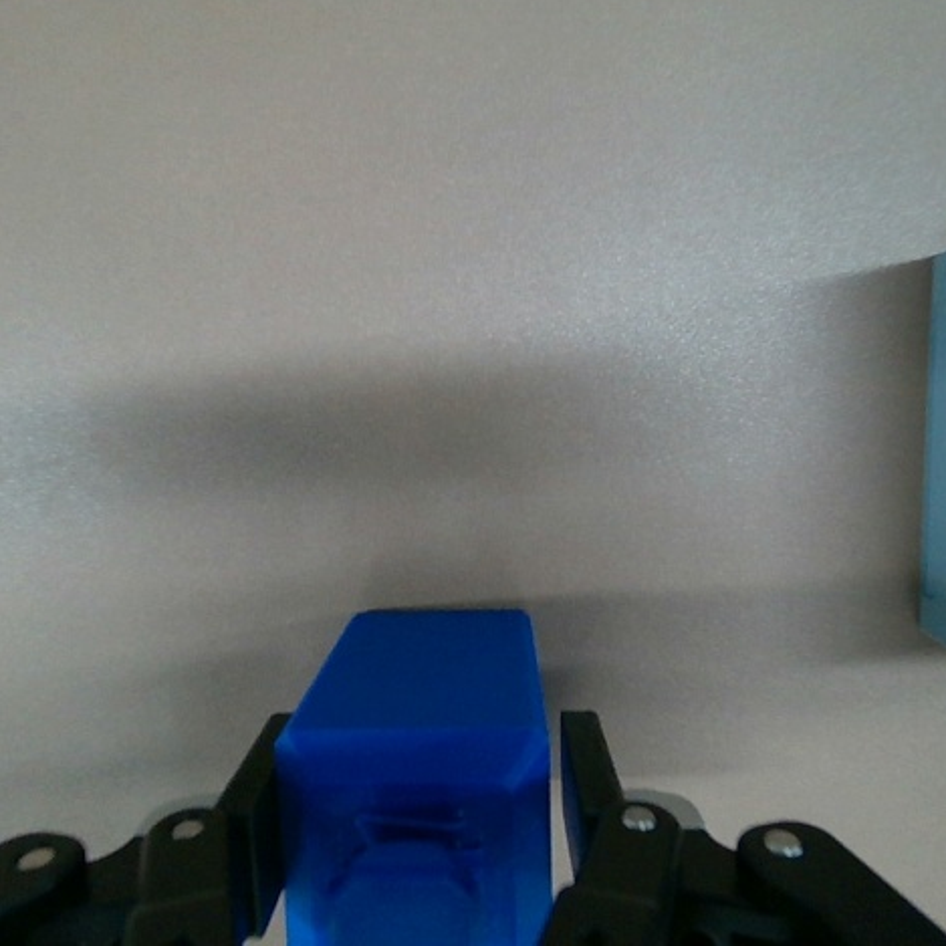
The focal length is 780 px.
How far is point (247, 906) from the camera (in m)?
0.114
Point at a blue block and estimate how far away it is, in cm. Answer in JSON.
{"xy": [414, 753], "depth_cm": 13.0}
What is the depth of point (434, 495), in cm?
19.4
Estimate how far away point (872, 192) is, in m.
0.181
